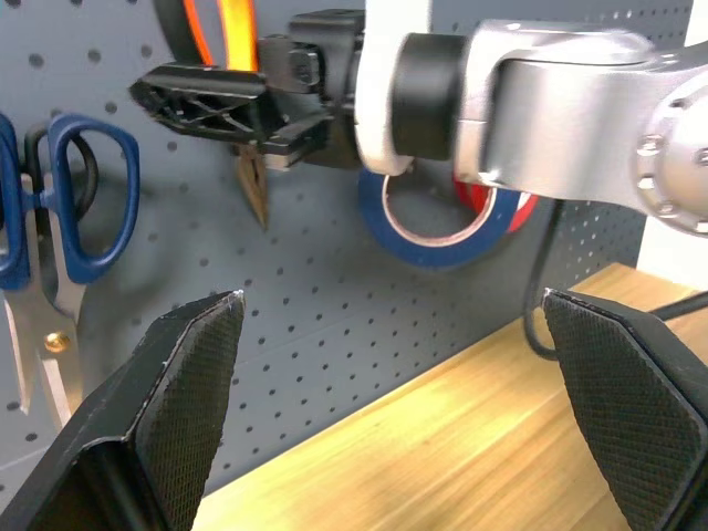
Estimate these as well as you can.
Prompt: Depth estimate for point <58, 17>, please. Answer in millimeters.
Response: 208 millimetres

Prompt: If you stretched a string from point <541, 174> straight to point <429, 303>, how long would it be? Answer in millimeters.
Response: 288 millimetres

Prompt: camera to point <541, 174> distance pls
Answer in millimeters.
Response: 154 millimetres

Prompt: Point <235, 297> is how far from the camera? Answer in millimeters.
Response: 100 millimetres

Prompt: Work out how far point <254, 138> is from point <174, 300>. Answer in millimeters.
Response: 150 millimetres

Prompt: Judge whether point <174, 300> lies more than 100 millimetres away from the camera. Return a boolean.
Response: true

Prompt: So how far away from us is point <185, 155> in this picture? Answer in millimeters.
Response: 254 millimetres

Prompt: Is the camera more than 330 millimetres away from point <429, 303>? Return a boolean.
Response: true

